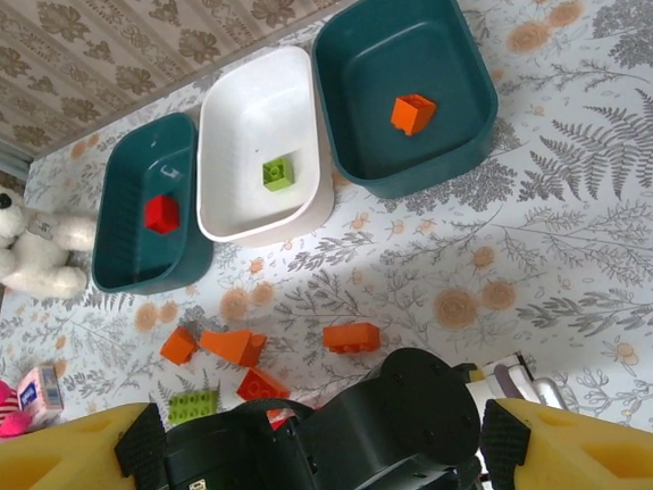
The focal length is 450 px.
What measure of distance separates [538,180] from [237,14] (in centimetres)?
49.7

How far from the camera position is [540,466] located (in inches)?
2.84

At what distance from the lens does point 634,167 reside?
1.290 feet

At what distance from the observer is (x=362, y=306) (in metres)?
0.463

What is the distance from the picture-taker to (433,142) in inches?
19.07

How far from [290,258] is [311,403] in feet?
0.539

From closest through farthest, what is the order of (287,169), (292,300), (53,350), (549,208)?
(549,208) → (292,300) → (287,169) → (53,350)

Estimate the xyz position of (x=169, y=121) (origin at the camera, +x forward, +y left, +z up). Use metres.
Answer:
(0.611, 0.218, 0.172)

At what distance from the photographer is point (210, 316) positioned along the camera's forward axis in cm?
54.6

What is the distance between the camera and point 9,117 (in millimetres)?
816

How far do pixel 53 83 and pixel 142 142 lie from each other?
263 millimetres

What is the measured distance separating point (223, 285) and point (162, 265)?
113 millimetres

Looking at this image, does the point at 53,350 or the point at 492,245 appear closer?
the point at 492,245

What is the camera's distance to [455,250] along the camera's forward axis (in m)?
0.439

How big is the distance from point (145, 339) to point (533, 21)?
600 mm

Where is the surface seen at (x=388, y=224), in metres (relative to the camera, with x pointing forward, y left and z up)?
(0.480, -0.067, 0.022)

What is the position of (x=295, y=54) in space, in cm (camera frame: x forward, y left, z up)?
(54.5, 3.8, 23.4)

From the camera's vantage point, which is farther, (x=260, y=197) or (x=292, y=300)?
(x=260, y=197)

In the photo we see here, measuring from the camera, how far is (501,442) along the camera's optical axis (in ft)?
0.281

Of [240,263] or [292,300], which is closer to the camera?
[292,300]

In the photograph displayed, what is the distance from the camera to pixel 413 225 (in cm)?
46.7

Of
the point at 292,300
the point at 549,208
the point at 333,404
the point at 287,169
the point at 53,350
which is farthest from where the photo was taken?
the point at 53,350

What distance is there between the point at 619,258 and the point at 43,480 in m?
0.426
